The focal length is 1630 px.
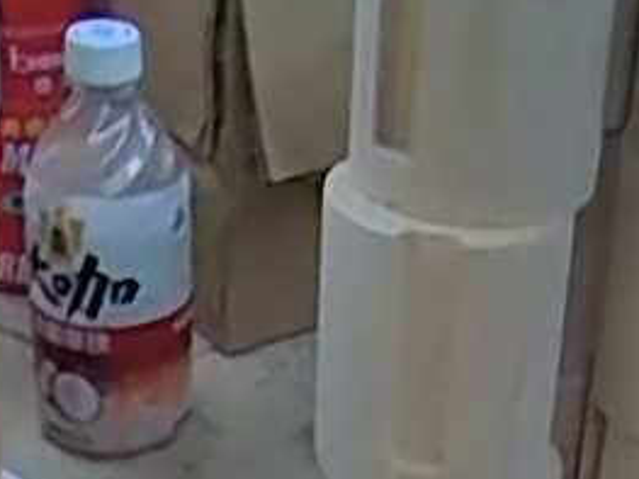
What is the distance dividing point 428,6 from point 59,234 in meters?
0.257

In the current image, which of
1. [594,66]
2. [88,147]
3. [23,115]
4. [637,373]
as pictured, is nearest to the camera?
[594,66]

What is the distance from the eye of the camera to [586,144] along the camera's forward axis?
0.490 meters

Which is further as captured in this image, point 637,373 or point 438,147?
point 637,373

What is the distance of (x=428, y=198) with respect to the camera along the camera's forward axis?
0.491 meters

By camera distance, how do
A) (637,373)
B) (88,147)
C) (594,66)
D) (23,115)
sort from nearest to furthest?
(594,66) → (637,373) → (88,147) → (23,115)

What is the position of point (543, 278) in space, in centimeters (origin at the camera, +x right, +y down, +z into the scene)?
(6.9, 1.2, 50.2)

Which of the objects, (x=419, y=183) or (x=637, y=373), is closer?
(x=419, y=183)

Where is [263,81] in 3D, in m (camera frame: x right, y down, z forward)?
(-0.024, -0.069, 0.714)

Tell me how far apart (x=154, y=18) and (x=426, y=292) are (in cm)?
31.8

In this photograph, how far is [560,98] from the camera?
18.60 inches

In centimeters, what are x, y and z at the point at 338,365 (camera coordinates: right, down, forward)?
(0.6, 4.0, 51.8)

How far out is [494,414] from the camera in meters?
0.511

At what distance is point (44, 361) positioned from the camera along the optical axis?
711mm

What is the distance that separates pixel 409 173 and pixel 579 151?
0.170ft

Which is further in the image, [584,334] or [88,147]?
[88,147]

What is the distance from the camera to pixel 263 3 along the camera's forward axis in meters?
0.698

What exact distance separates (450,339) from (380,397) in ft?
0.104

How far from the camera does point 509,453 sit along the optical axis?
520 mm

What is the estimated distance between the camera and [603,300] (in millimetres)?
582

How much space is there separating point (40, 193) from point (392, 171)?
22.3 centimetres

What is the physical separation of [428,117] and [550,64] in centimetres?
4.0

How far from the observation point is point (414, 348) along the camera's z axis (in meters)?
0.498
